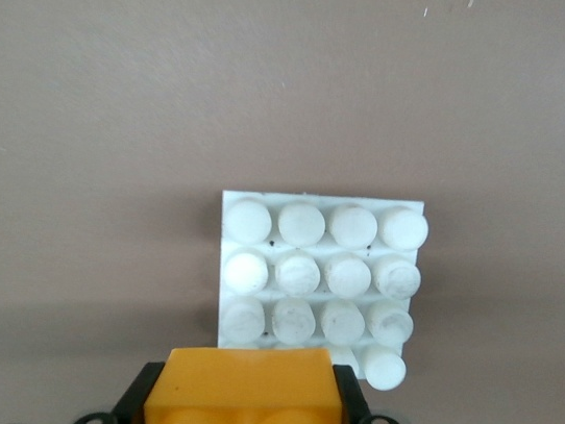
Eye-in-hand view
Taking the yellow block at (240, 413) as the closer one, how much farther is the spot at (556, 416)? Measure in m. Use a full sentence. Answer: From the viewpoint, the spot at (556, 416) is farther than the yellow block at (240, 413) by approximately 0.191 metres.
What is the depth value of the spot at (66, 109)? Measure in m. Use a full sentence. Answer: The range from the camera to the spot at (66, 109) is 0.232 metres.
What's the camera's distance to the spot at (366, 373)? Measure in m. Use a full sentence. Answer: The range from the camera to the spot at (366, 373) is 0.263 metres.
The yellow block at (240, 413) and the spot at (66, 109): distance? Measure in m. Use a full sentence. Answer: The spot at (66, 109) lies at a distance from the yellow block at (240, 413) of about 0.200 metres.
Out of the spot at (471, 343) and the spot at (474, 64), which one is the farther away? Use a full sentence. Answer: Of the spot at (471, 343) and the spot at (474, 64), the one farther from the camera is the spot at (471, 343).
